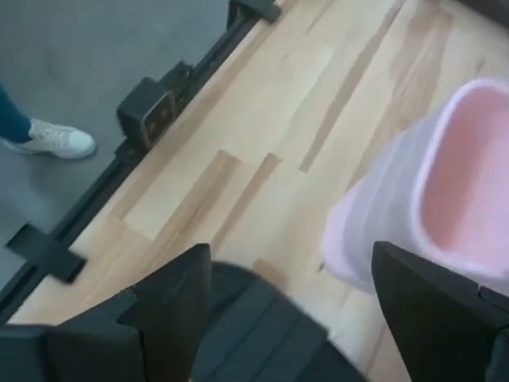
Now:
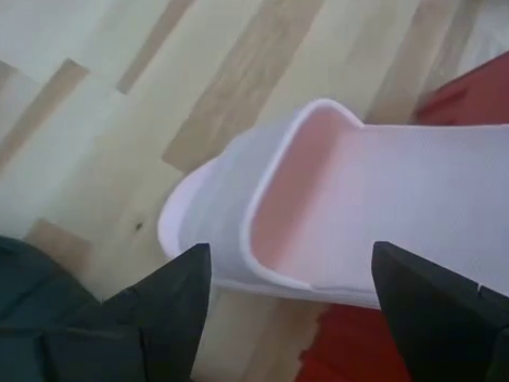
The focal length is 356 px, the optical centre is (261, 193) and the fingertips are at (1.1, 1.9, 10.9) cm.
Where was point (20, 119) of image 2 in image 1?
[244, 192]
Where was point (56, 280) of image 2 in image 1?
[280, 300]
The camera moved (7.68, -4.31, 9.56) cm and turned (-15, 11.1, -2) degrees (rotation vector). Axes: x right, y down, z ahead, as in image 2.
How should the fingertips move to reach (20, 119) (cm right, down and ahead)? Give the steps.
In image 1: (244, 192)
Lens distortion: small
Corrected for the turn = (244, 192) rotated by (15, -11.1, 2) degrees = (173, 93)
Disparity in x = 173 - 20 = 153 px
Pixels from centre = 173 - 261 = -88 px
Depth = (focal length × move right - pixels from centre × move ahead) / disparity = (356 × 7.68 - (-88) × 9.56) / 153 = (2734.08 - (-841.28)) / 153 = 3575.36 / 153 = 23.4 cm
Right of the camera ≈ -16.1 cm
Down from the camera ≈ -4.9 cm
From the fingertips = (right, down, depth) - fingertips = (-16.1, -4.9, 23.4) - (1.1, 1.9, 10.9) = (-17.2, -6.8, 12.5) cm
Would closing now pinch that exact spot? no
